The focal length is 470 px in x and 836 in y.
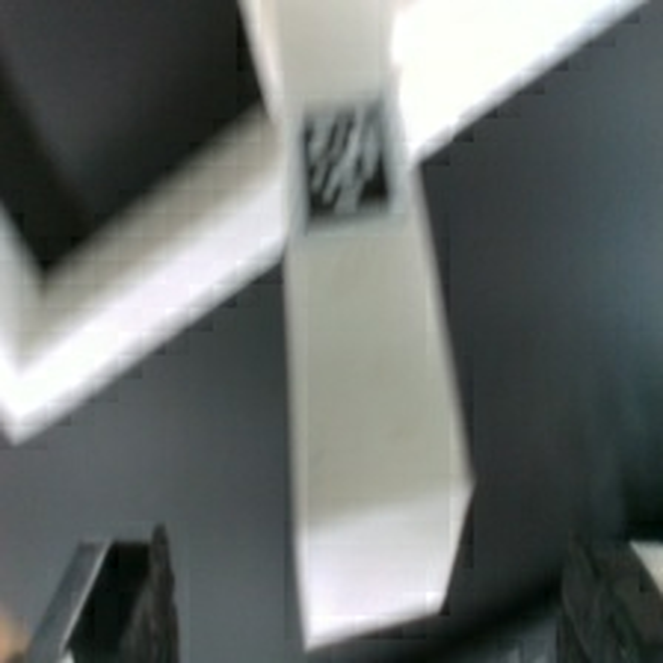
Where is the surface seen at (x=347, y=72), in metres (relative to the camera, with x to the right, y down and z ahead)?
(0.003, -0.038, 0.124)

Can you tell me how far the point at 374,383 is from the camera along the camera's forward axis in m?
0.089

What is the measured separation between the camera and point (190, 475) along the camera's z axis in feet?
1.010

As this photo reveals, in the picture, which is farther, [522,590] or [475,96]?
[522,590]

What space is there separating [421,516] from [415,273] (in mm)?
30

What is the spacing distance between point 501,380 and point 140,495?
0.240 metres

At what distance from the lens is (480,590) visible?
1.318ft

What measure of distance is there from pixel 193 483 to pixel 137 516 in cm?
4.4

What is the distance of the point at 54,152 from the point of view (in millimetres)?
211

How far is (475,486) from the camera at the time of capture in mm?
342

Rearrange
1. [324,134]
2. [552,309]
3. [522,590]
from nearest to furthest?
[324,134] → [552,309] → [522,590]

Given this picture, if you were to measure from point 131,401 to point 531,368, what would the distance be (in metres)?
0.246

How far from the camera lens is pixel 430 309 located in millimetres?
95

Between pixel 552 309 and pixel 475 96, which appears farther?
pixel 552 309

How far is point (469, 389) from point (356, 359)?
0.225 m

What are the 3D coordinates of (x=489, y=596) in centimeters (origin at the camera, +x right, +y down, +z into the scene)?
(13.3, 13.2, 40.6)

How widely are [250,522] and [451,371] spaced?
154mm

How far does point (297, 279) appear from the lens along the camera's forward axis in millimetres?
100

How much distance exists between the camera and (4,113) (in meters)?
0.202

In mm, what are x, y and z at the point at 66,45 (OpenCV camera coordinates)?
(-111, -65, 193)

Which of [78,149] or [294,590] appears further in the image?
[294,590]

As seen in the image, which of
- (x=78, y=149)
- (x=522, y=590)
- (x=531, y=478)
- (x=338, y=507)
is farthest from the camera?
(x=522, y=590)

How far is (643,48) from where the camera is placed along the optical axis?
0.710ft
